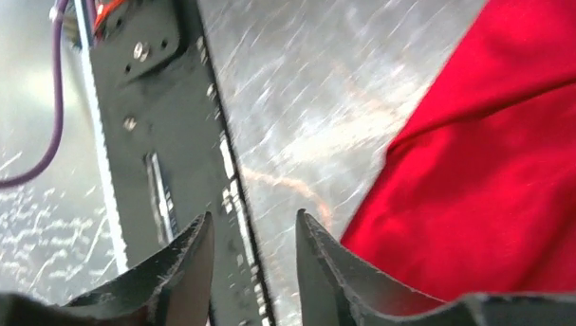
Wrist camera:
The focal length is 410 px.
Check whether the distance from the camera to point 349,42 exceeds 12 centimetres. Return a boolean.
true
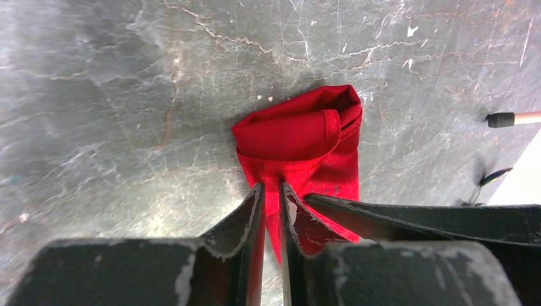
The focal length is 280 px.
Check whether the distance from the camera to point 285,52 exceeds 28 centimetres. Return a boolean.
false
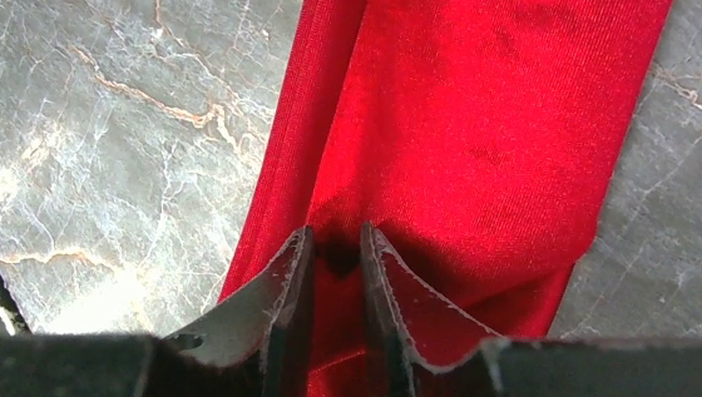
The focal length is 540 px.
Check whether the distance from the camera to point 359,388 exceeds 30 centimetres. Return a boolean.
false
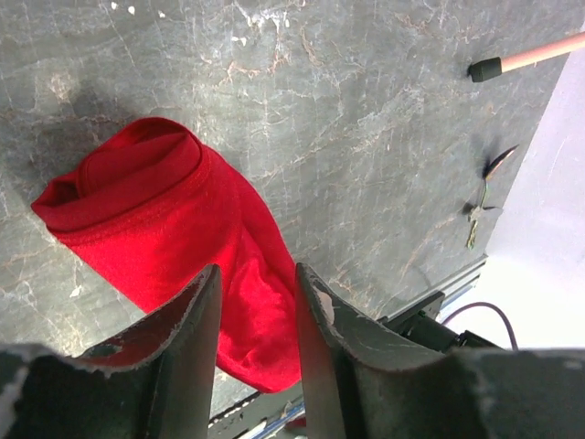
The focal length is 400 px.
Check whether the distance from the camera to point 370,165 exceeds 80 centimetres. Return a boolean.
false
